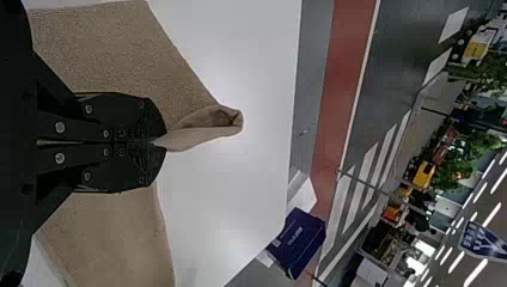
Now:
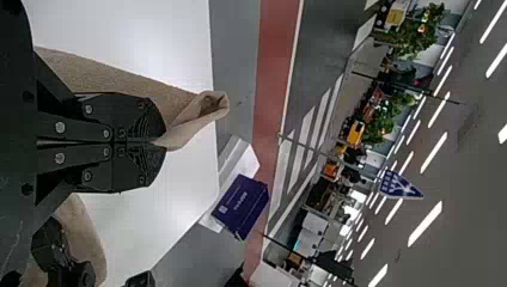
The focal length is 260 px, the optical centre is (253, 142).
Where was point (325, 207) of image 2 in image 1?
[385, 255]
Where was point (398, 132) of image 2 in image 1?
[479, 178]
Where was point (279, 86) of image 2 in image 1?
[341, 119]
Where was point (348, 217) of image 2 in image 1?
[412, 271]
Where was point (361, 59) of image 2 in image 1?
[433, 94]
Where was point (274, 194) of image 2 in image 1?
[328, 233]
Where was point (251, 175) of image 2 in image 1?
[308, 209]
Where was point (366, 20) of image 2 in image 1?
[440, 54]
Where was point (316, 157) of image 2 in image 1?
[376, 197]
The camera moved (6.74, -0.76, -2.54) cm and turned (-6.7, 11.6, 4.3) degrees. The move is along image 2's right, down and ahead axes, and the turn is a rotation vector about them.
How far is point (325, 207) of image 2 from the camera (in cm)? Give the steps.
In image 1: (385, 255)
Lens distortion: small
With the camera's turn undone = (385, 255) rotated by (6.7, -11.6, -4.3) degrees = (326, 206)
Parallax in x = 326 − 325 = 1 px, too small to triangulate
Estimated depth ≈ 968.4 cm
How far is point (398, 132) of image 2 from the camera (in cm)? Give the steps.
In image 1: (479, 178)
Lens distortion: small
With the camera's turn undone = (479, 178) rotated by (6.7, -11.6, -4.3) degrees = (399, 132)
Parallax in x = 399 − 398 = 1 px, too small to triangulate
Estimated depth ≈ 1195.0 cm
